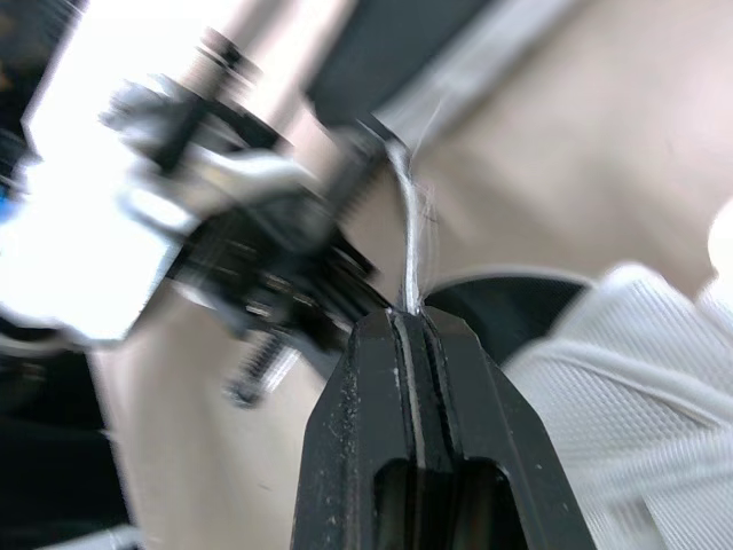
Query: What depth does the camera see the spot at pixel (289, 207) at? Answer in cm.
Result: About 13.9cm from the camera.
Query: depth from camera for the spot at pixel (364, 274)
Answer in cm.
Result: The depth is 15.8cm.
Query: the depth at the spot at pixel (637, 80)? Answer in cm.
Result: Around 15.9cm.
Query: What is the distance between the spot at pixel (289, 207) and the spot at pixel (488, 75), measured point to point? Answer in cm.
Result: Around 10.2cm, point to point.
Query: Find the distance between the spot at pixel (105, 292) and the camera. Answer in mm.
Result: I'd say 120mm.
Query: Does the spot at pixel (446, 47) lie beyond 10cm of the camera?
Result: yes
